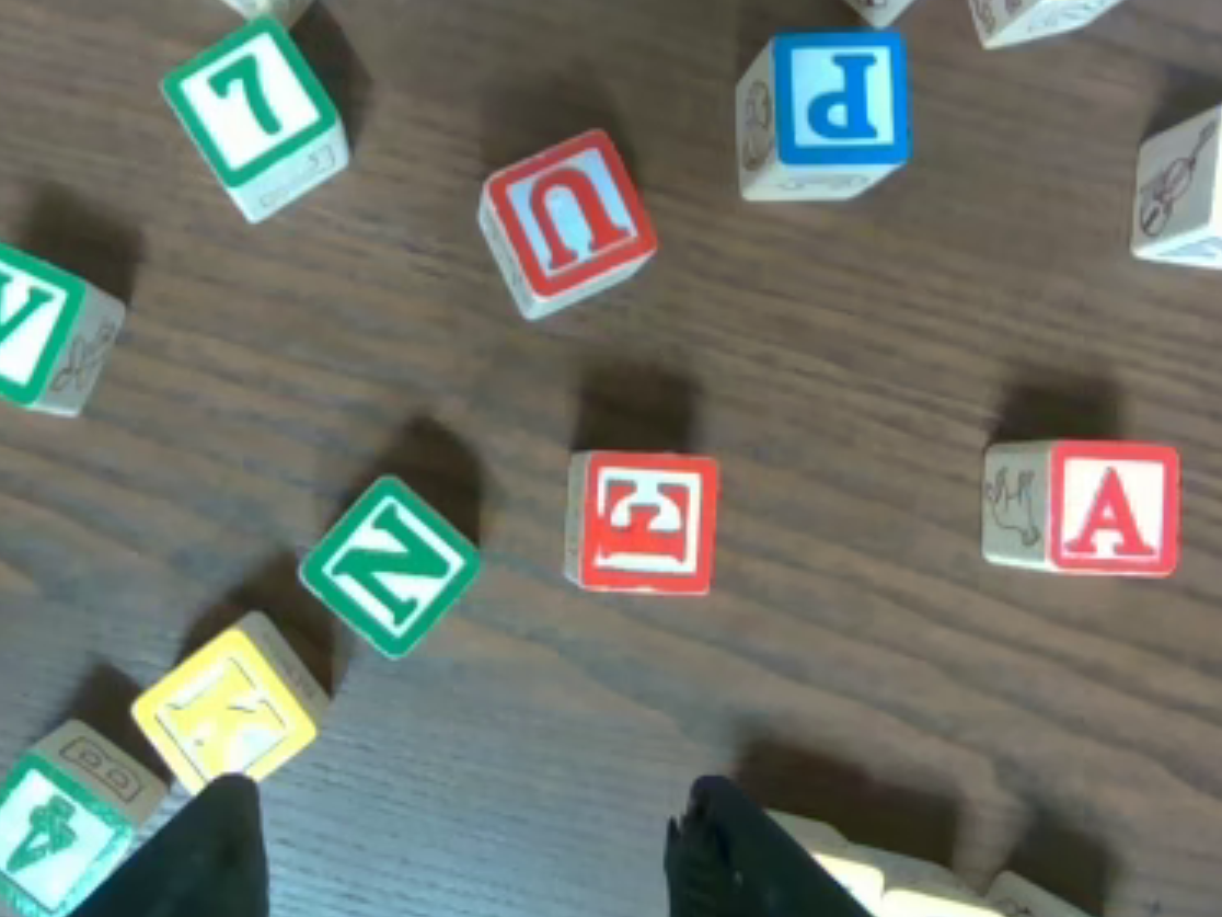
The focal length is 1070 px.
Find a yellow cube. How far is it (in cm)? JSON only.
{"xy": [231, 718], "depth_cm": 23.0}
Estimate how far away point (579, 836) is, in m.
0.262
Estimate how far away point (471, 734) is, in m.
0.262
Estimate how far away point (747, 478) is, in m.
0.265
